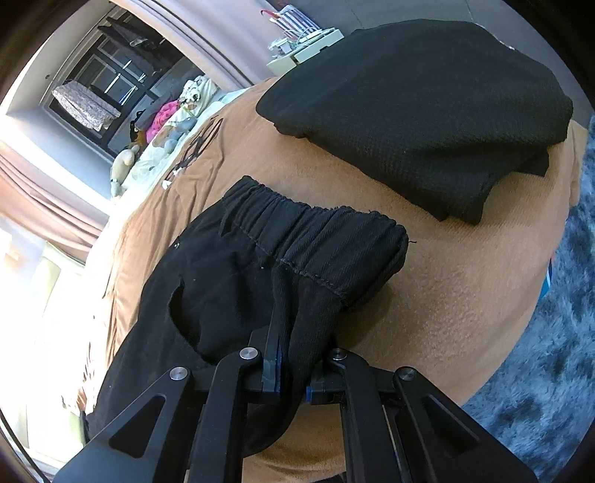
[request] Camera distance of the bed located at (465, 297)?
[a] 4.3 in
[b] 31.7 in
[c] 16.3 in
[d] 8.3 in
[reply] a
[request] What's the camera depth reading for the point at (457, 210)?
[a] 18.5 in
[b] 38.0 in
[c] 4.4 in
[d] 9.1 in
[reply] c
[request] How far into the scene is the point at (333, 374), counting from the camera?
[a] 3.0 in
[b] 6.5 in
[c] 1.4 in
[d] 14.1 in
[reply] a
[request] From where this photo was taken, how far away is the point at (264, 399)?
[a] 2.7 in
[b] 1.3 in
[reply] a
